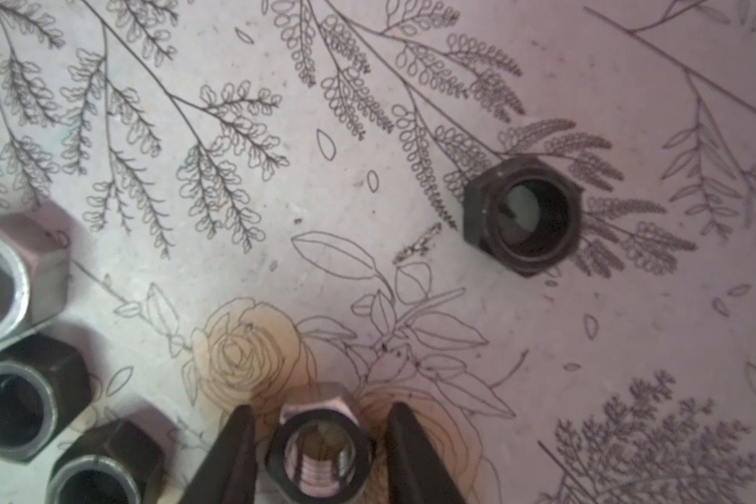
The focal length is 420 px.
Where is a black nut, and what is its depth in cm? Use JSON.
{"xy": [541, 231], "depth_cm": 9.1}
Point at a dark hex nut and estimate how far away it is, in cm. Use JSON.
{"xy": [28, 392], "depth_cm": 9.5}
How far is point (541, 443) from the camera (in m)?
0.098
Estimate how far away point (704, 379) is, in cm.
9.7
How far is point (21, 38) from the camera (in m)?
0.096
